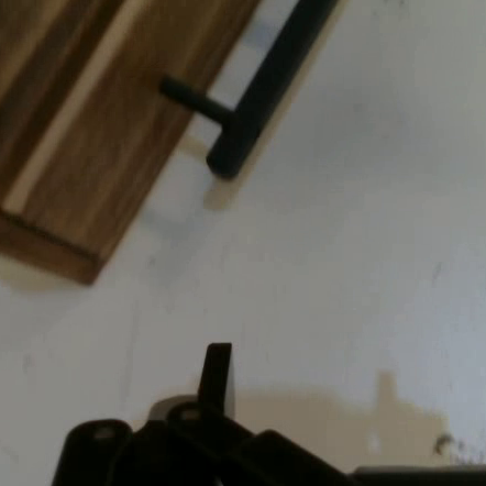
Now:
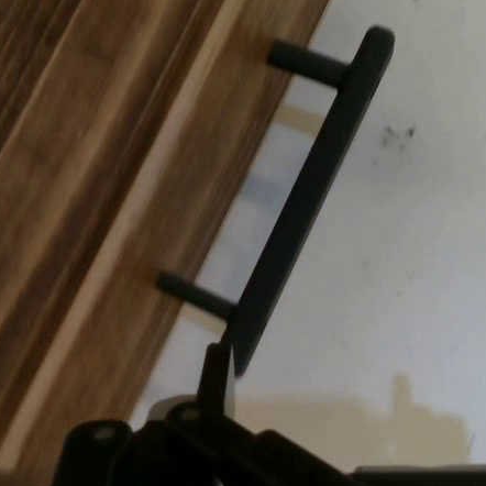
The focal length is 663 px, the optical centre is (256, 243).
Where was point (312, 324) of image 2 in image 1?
[301, 158]
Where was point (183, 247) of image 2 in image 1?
[187, 62]
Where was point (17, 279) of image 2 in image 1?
[35, 32]
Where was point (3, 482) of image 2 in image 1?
[10, 226]
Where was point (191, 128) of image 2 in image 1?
out of view
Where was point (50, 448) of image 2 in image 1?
[53, 210]
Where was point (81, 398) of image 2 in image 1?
[84, 174]
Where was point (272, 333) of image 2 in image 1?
[263, 165]
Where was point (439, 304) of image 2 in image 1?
[421, 145]
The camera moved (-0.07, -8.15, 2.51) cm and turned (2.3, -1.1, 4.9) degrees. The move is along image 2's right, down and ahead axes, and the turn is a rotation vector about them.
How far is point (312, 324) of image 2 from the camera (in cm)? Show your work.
In image 1: (301, 158)
Lens distortion: small
Corrected for the turn = (301, 158) rotated by (-2.3, 1.1, -4.9) degrees = (307, 181)
Parallax in y = 181 - 324 = -143 px
Pixels from centre = 181 - 243 = -62 px
Depth = (focal length * move down - pixels from centre * move ahead) / parallax = (663 * (-8.15) - (-62) * 2.51) / (-143) = (-5403.45 - (-155.62)) / (-143) = -5247.83 / (-143) = 36.7 cm
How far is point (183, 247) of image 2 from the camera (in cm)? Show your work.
In image 1: (187, 62)
Lens distortion: small
Corrected for the turn = (187, 62) rotated by (-2.3, 1.1, -4.9) degrees = (187, 97)
Parallax in y = 97 - 247 = -150 px
Pixels from centre = 97 - 243 = -146 px
Depth = (focal length * move down - pixels from centre * move ahead) / parallax = (663 * (-8.15) - (-146) * 2.51) / (-150) = (-5403.45 - (-366.46)) / (-150) = -5036.99 / (-150) = 33.6 cm
